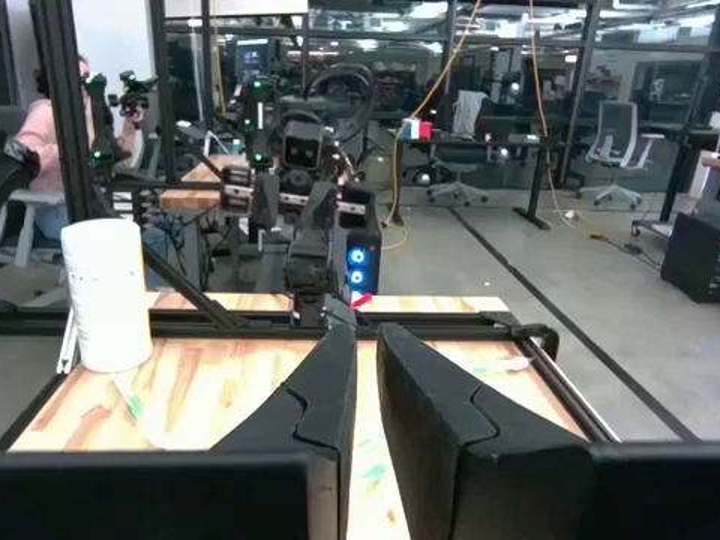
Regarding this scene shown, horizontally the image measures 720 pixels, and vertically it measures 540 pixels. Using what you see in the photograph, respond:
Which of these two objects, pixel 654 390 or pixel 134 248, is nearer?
pixel 134 248

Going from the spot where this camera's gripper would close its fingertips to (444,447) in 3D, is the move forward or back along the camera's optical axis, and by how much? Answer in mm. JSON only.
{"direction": "back", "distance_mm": 38}

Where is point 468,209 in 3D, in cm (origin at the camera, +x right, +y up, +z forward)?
(103.6, 58.7, 480.5)

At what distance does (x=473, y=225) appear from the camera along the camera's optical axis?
425.5 centimetres

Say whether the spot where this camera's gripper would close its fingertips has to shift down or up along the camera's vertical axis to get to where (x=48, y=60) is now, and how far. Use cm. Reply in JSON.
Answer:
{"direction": "up", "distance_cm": 30.9}

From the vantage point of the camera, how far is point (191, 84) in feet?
11.51

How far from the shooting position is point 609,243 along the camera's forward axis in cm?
397.5

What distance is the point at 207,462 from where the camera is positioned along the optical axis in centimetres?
3.5

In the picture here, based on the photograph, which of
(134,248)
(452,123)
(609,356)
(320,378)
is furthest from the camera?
(452,123)

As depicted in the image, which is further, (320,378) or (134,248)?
(134,248)

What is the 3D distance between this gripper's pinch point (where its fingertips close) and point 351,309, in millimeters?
766

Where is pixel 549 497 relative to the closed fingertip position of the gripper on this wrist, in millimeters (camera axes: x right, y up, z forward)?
(15, -3, -64)

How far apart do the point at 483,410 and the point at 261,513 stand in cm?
4.1

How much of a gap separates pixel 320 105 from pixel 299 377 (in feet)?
1.92

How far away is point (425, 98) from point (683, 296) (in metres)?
2.39

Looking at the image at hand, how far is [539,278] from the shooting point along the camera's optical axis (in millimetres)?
3219

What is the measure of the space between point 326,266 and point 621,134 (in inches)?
188.77

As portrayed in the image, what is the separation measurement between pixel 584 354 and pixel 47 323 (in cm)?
224.8

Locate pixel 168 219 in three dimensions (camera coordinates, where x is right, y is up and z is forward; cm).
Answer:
(-75.2, 19.8, 186.9)

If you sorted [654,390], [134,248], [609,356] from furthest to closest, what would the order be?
[609,356], [654,390], [134,248]

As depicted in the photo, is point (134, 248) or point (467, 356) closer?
point (134, 248)

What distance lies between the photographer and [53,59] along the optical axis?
0.64 m

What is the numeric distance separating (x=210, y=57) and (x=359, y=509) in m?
3.60

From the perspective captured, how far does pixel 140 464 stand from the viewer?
35 mm

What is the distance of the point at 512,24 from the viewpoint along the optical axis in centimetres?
423.0

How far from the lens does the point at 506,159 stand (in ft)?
14.36

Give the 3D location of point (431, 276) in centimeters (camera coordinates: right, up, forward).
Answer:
(44.2, -4.2, 314.0)
